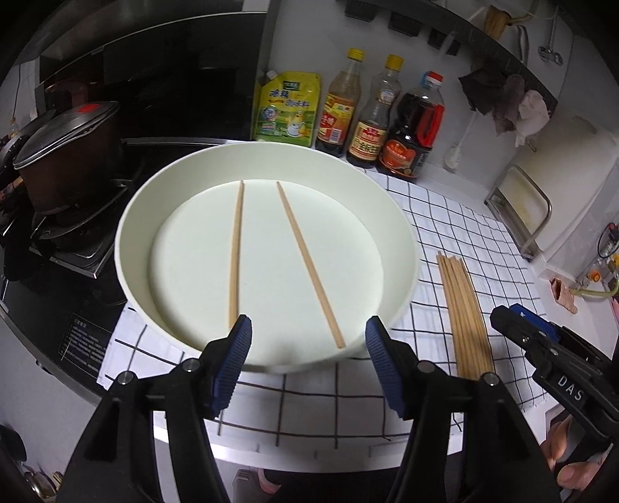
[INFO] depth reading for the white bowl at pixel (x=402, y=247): 231 mm
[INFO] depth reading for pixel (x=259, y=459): 135 mm
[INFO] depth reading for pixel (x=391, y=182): 415 mm
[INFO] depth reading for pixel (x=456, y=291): 291 mm
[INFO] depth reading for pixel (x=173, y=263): 211 mm
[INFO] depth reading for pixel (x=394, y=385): 73 mm
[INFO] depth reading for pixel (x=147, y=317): 118 mm
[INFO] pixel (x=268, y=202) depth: 294 mm
